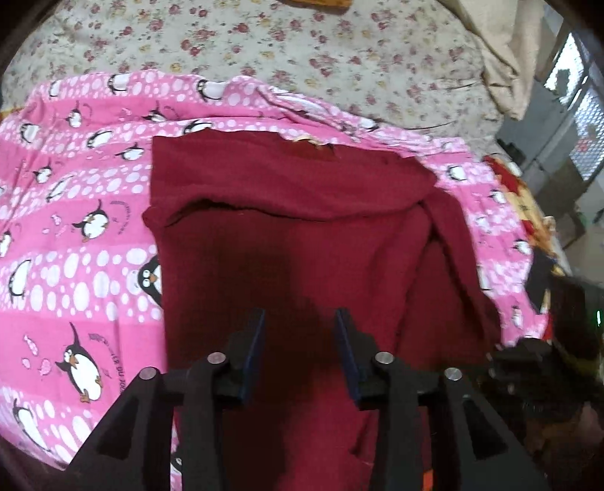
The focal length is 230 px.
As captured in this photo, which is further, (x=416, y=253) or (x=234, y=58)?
(x=234, y=58)

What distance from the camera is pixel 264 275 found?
175 mm

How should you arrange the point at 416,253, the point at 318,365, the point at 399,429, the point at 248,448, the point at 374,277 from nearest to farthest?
the point at 399,429, the point at 248,448, the point at 318,365, the point at 374,277, the point at 416,253

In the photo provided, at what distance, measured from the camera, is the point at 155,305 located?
144 mm

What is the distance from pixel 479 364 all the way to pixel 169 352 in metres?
0.258

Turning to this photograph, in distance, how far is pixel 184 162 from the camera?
0.702 feet

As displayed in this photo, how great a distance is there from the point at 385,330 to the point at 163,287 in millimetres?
179

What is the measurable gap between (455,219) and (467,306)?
0.407ft

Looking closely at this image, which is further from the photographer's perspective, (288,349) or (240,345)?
(288,349)

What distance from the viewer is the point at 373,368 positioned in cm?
7.5

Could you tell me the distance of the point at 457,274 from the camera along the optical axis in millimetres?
216

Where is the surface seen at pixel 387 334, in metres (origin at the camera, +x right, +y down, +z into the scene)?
(0.071, 0.073, 0.173)

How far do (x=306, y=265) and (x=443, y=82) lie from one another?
688 millimetres

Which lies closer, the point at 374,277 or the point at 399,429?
the point at 399,429

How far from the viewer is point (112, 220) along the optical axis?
0.172m

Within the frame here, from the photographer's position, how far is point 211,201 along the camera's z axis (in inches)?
7.70

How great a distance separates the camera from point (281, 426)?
120 millimetres

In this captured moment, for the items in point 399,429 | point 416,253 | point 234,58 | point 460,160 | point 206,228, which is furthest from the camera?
point 460,160

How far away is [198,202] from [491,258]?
437 mm

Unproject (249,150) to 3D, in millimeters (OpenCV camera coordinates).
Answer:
(-60, -110, 249)

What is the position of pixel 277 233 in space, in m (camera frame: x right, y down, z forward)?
(-0.021, -0.010, 0.200)

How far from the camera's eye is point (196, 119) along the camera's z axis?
32.7cm

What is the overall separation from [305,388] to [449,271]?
197 mm
